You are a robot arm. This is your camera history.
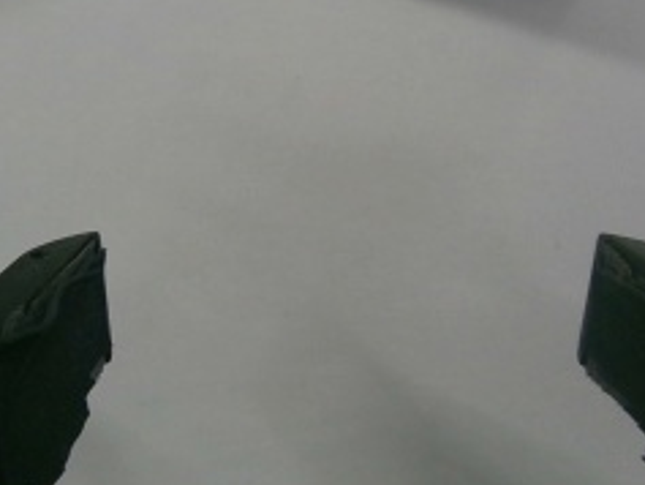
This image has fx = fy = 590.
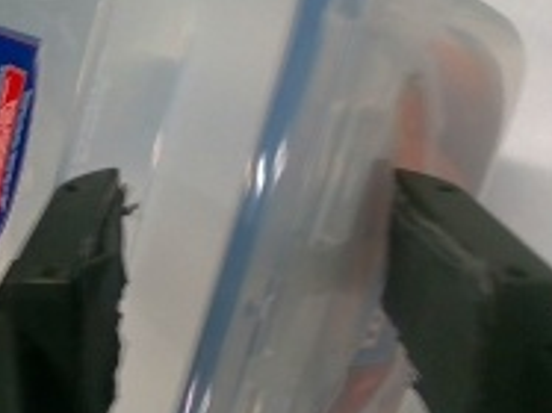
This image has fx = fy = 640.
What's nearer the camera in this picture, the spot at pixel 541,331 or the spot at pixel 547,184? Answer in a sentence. The nearer one is the spot at pixel 541,331.
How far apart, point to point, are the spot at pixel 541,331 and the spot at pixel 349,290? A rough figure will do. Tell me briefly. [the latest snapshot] Looks like 31 mm.
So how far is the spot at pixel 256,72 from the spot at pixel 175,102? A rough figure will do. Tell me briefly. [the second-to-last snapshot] 28 mm or so.
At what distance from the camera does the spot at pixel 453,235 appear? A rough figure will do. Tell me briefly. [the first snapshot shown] Estimated at 159 mm.
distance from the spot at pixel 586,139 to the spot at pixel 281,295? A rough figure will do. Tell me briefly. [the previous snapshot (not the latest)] About 104 mm, straight-line.
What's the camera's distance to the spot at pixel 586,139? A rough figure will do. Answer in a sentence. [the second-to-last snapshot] I'd estimate 179 mm.
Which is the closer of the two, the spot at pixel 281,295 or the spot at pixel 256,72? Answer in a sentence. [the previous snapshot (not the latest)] That would be the spot at pixel 281,295.
